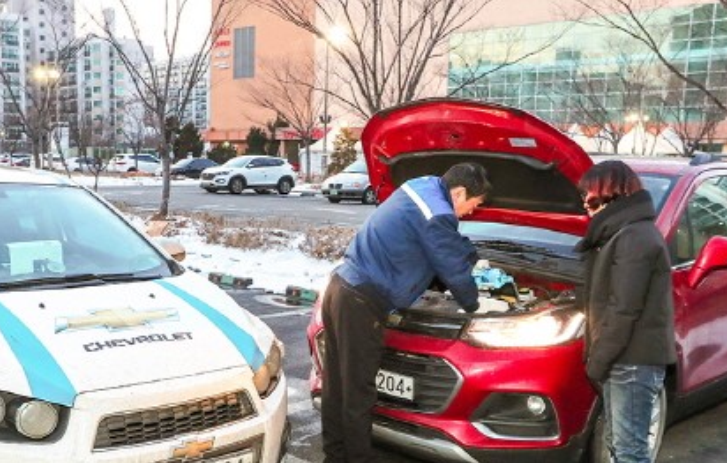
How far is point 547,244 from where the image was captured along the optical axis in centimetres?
457

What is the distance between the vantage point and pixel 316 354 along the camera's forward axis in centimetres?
412

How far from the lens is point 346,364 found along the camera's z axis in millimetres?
3562

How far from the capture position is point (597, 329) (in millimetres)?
3089

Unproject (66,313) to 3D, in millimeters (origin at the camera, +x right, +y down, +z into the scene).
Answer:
(-1169, 322, 2983)

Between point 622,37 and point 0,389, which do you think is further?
point 622,37

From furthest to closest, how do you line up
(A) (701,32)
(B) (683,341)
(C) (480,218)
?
(A) (701,32)
(C) (480,218)
(B) (683,341)

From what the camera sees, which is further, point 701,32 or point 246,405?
point 701,32

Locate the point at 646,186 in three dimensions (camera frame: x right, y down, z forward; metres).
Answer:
(1.45, -0.23, 4.19)

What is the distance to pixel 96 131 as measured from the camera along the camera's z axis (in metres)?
59.5

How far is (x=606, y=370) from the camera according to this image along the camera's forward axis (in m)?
3.08

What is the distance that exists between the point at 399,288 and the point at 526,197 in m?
1.22

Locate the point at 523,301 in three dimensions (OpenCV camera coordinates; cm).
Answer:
(81, 36, 410)

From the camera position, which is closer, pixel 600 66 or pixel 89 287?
pixel 89 287

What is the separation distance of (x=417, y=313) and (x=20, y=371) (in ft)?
6.01

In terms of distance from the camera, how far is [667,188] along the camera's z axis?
417 cm

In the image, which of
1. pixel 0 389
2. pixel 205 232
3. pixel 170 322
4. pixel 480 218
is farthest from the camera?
pixel 205 232

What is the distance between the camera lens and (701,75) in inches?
1806

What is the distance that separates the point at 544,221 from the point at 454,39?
2031 inches

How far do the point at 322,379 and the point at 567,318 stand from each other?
121 centimetres

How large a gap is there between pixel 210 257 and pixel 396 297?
831 cm

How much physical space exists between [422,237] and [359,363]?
633mm

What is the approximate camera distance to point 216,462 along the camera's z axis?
2.81 meters
